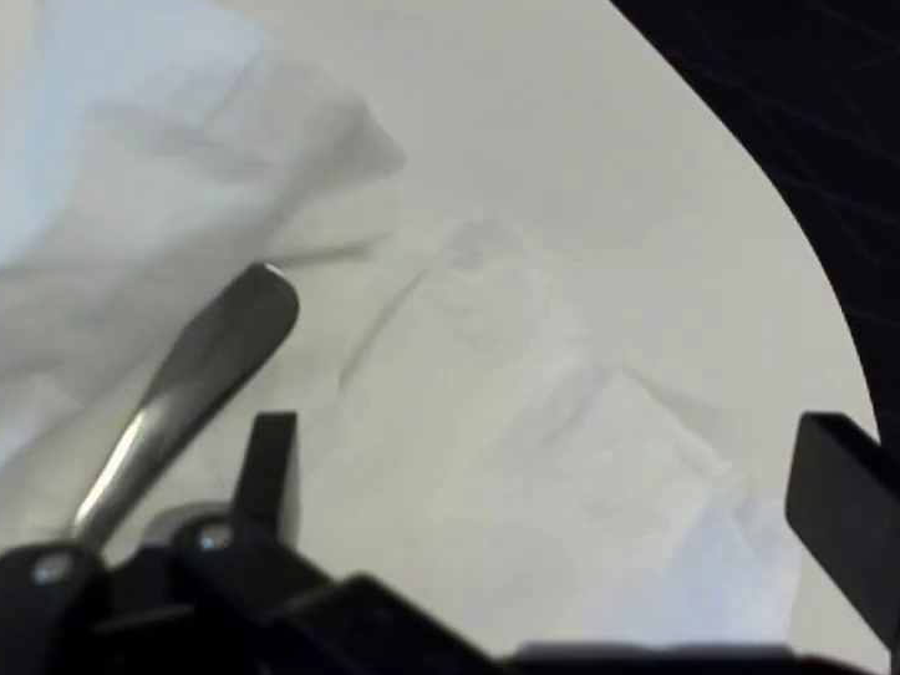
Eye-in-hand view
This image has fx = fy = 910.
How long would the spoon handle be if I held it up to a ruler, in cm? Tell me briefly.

Around 6.4cm, longest side.

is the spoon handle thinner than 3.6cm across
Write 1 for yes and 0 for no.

1

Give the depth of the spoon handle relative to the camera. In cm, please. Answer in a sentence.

It's 18.7cm away.

